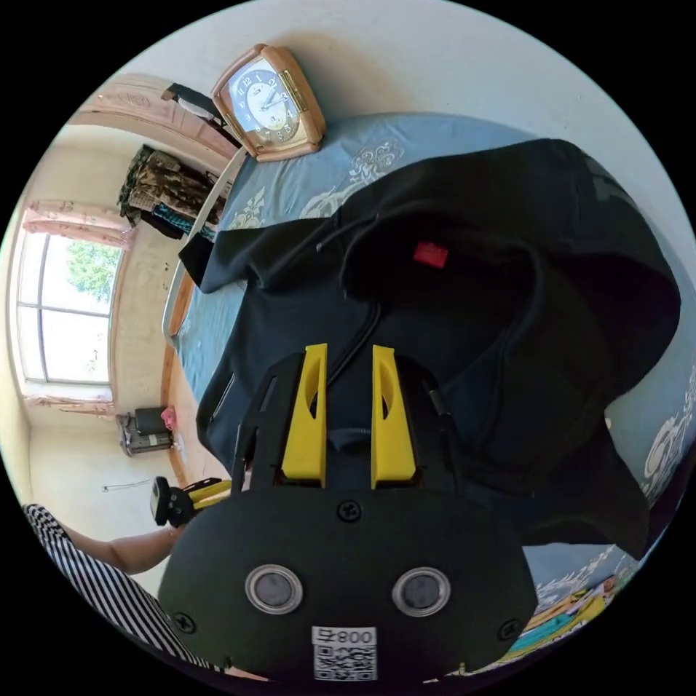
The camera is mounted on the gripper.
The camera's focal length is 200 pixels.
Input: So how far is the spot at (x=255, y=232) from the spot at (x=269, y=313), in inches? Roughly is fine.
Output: ~5 inches
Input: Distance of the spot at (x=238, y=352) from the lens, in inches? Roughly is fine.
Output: It's 14 inches away.
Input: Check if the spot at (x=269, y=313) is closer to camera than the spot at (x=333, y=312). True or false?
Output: False.
